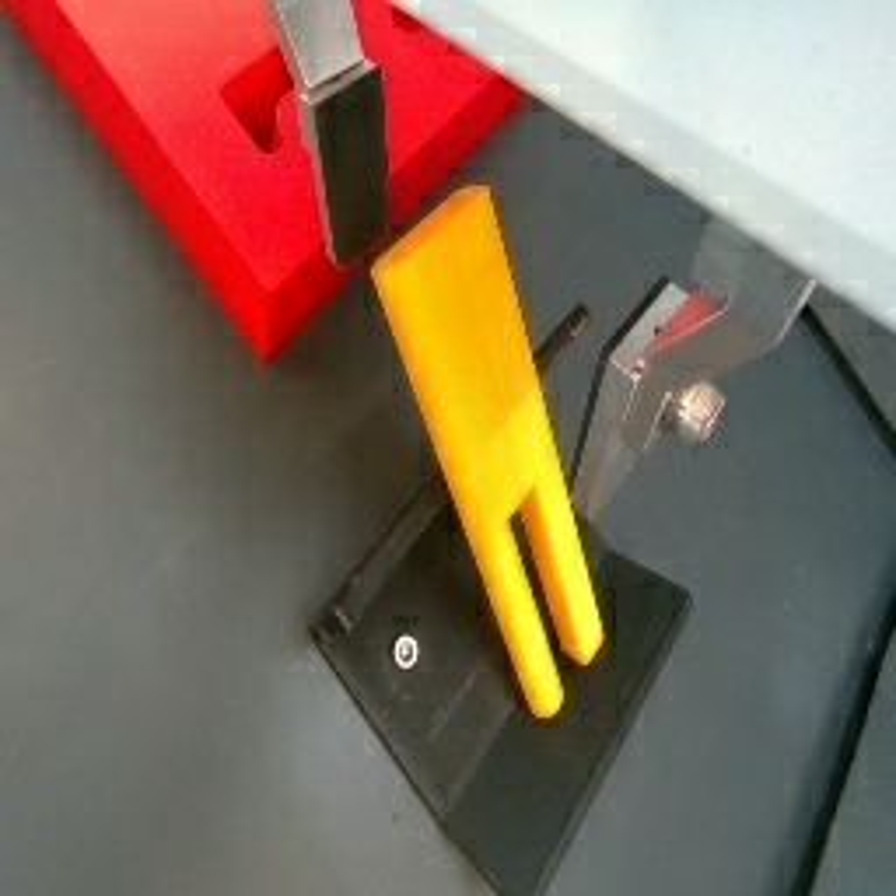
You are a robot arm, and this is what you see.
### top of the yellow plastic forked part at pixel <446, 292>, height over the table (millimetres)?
103 mm

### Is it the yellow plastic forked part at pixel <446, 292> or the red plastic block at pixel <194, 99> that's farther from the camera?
The red plastic block

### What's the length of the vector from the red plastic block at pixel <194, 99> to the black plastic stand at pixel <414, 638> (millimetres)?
171 mm

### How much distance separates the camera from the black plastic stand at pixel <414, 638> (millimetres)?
219 mm

